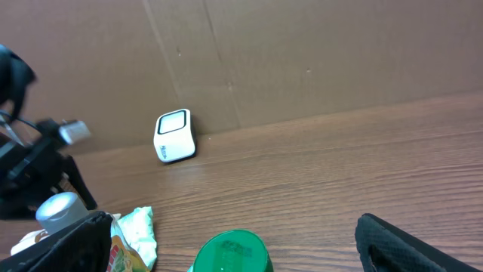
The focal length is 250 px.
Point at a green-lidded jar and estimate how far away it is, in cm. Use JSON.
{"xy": [234, 252], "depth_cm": 20.9}
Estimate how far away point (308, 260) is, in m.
0.274
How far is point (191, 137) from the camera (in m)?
0.561
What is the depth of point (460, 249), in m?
0.242
